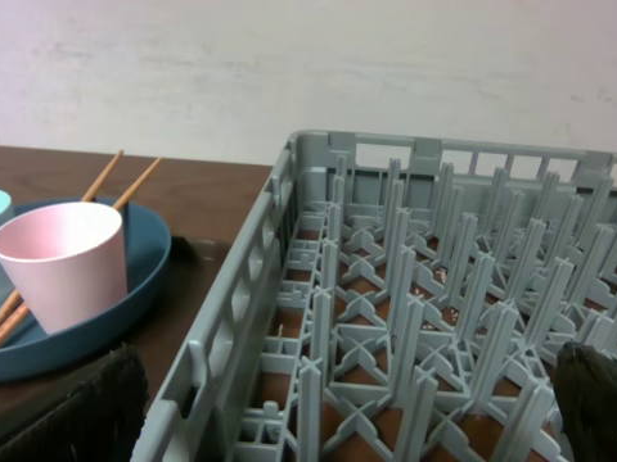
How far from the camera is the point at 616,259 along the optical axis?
39.6 centimetres

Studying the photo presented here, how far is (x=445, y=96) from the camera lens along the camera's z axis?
21.33 inches

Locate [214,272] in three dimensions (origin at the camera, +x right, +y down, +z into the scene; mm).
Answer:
(-86, 38, 393)

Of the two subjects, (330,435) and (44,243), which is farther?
(44,243)

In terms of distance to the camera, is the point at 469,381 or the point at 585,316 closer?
the point at 469,381

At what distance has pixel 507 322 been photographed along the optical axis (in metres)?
0.230

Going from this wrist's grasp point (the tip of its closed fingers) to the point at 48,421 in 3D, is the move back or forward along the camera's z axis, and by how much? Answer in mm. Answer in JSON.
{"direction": "back", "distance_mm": 23}

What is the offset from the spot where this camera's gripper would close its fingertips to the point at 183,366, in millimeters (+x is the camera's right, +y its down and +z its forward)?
(-61, 25, 91)

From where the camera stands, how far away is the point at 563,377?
0.082 meters

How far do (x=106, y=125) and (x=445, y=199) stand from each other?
492mm

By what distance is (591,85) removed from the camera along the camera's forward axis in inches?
20.04

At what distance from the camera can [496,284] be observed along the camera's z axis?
0.373 meters

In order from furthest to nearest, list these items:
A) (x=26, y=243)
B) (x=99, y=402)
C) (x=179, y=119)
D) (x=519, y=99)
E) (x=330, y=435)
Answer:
(x=179, y=119)
(x=519, y=99)
(x=26, y=243)
(x=330, y=435)
(x=99, y=402)

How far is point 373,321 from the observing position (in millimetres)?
324

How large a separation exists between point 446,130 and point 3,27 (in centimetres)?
60.6

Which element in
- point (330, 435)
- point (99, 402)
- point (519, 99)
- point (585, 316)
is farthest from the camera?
point (519, 99)

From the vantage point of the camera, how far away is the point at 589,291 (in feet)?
1.177

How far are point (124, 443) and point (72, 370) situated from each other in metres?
0.246

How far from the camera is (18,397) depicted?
0.281 metres

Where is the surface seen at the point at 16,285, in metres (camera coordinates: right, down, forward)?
(-0.189, 0.035, 0.284)

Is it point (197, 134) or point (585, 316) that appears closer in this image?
point (585, 316)

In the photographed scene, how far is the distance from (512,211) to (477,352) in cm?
17.9

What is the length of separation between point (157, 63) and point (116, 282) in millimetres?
378

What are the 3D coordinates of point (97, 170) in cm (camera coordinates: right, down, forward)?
(-29.0, -8.4, 59.6)

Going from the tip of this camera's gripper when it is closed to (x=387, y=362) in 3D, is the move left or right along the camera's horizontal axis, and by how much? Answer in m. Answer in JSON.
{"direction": "right", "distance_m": 0.049}

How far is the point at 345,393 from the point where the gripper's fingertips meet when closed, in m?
0.187

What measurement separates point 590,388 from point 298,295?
0.289m
